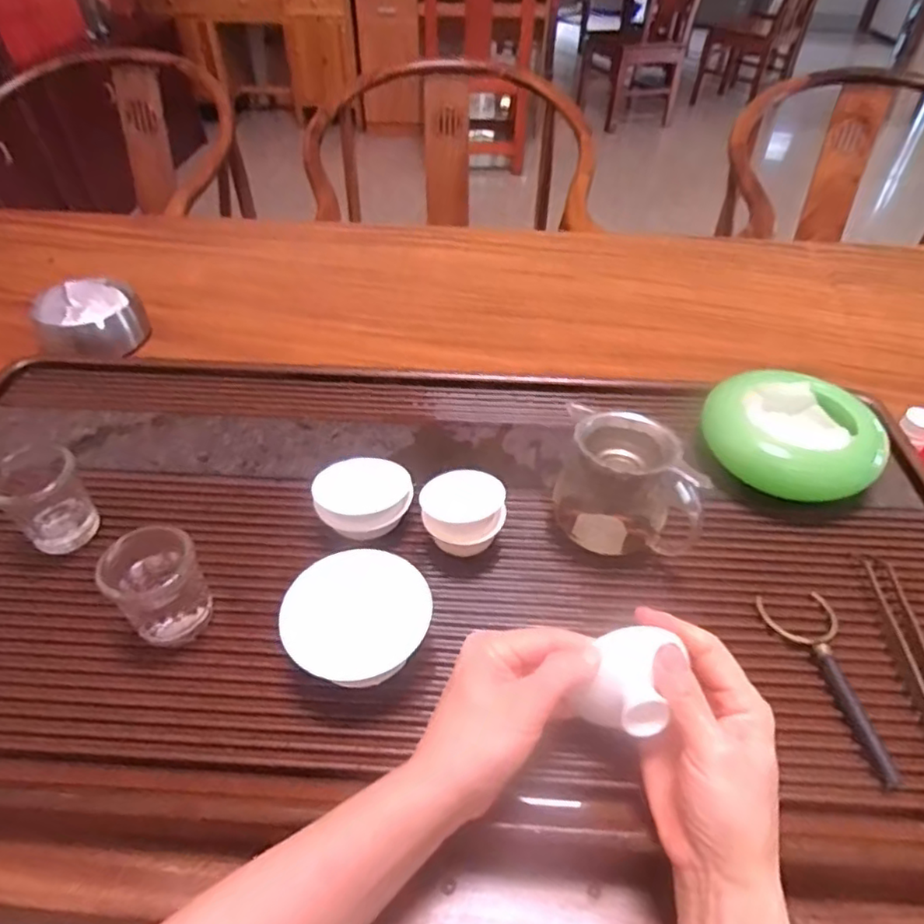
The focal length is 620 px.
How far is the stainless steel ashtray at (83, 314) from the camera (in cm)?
72.4
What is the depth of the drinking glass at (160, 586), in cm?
40.3
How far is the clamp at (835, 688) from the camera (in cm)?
40.0
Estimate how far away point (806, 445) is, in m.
0.503
